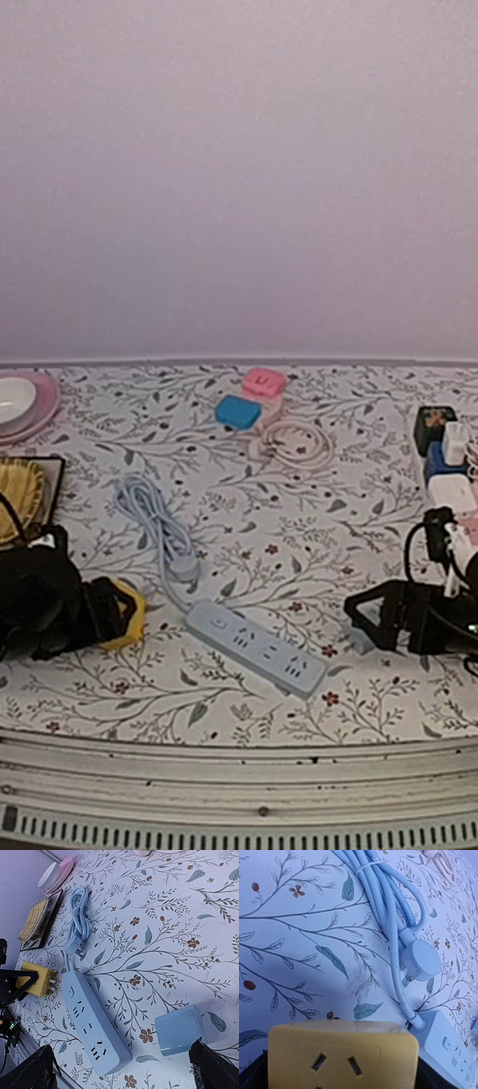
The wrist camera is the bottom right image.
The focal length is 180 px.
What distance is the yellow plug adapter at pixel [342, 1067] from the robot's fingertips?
36 mm
